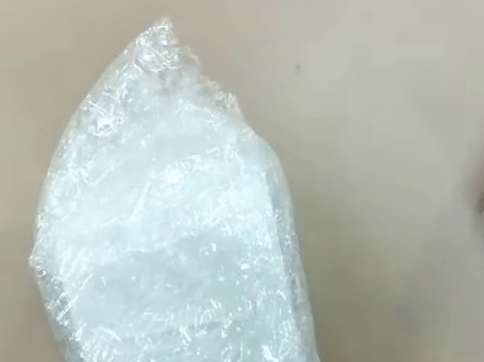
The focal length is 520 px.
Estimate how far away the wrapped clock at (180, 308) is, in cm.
10.9
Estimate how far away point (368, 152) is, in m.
0.226
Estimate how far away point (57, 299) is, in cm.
10.5
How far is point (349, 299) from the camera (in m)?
0.242
